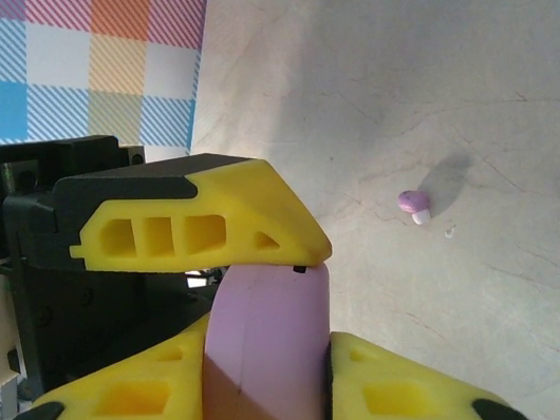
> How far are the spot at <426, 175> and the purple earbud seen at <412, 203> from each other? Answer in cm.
2.3 centimetres.
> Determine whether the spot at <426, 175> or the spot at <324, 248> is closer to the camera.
The spot at <324, 248>.
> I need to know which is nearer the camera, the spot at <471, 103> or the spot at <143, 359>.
The spot at <143, 359>.
